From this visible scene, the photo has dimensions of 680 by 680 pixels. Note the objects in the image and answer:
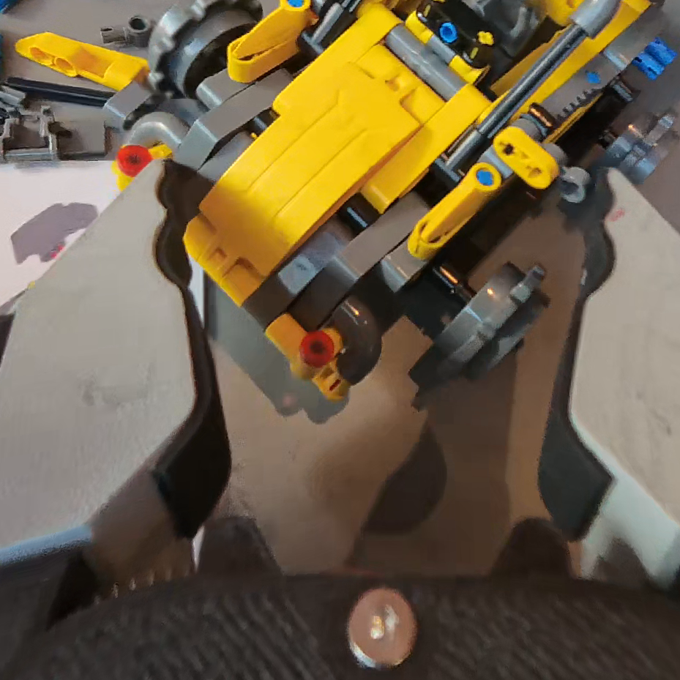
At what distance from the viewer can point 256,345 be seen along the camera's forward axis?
16.8 cm

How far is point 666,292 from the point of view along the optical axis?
0.087 meters

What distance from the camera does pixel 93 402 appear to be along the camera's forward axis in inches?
3.13

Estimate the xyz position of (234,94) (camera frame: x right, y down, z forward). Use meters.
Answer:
(-0.026, -0.062, 0.138)

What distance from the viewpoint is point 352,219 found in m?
0.137

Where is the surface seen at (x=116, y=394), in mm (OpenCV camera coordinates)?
(-28, 5, 80)

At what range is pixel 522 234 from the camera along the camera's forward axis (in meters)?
0.190

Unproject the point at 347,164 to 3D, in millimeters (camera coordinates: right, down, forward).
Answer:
(2, -41, 128)

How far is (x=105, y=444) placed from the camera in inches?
2.97

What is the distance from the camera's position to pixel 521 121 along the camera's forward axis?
128 mm

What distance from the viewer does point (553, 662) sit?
5.3 cm

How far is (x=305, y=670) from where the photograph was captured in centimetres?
5.5
